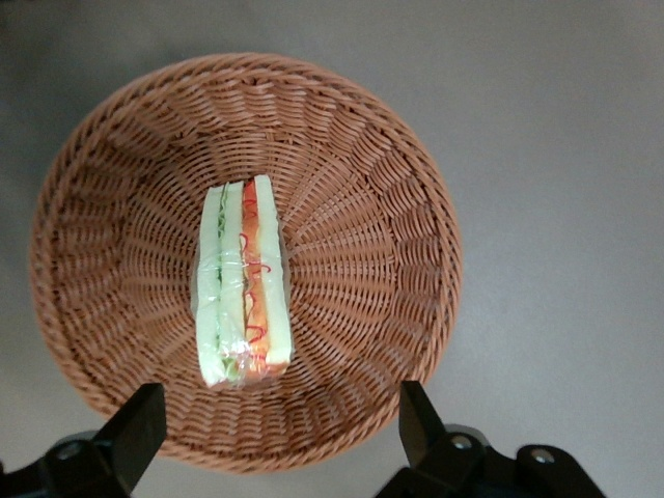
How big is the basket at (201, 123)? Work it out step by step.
Actual size ≈ 28.7 cm
Edges: (31, 263), (460, 263)
Size in pixels = 460 - 31 = 429 px
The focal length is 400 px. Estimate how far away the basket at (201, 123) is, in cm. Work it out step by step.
Depth = focal length · actual size / size in pixels = 400 · 28.7 / 429 = 26.8 cm
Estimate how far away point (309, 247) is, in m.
0.311
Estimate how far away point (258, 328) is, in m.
0.218
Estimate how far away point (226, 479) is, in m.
0.354
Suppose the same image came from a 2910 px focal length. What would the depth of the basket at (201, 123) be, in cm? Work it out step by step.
Depth = focal length · actual size / size in pixels = 2910 · 28.7 / 429 = 194.7 cm
